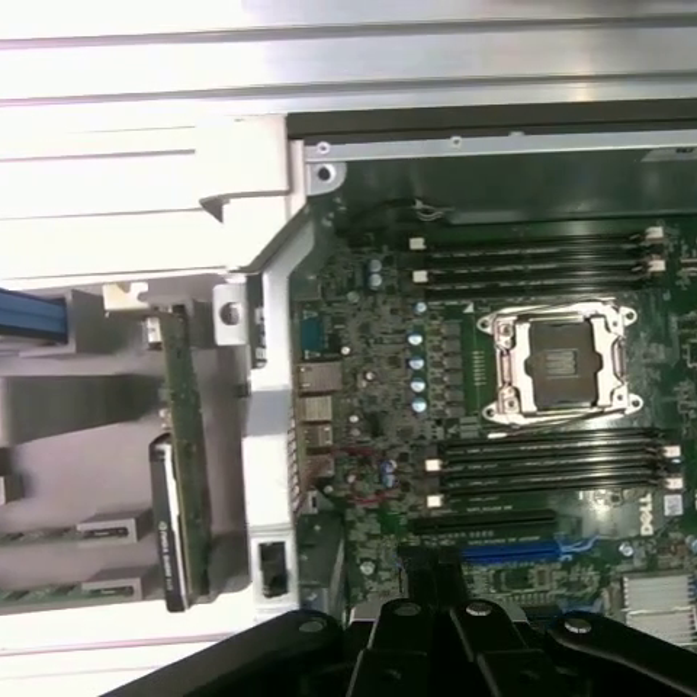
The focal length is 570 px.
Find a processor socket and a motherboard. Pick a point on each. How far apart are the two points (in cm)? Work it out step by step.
Processor socket: at (559, 352), depth ~ 36.2 cm
Motherboard: at (508, 384), depth ~ 35.9 cm
Offset across the image ~ 3.8 cm
Depth offset = 36.2 - 35.9 = 0.3 cm
Straight-line distance = sqrt(offset across the image**2 + depth offset**2) = sqrt(3.8**2 + 0.3**2) = 3.8 cm
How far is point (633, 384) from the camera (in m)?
0.36
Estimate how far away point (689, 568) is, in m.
0.36
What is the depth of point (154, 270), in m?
0.38
